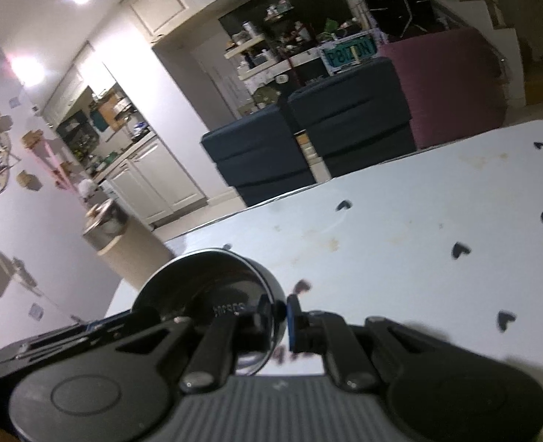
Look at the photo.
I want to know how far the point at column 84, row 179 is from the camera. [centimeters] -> 105.0 cm
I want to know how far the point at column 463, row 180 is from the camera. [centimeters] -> 35.3 cm
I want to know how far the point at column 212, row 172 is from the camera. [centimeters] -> 222.8 cm
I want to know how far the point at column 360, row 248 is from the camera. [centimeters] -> 37.7 cm
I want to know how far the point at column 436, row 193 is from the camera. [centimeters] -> 36.7 cm
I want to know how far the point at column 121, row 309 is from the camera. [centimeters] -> 60.2 cm
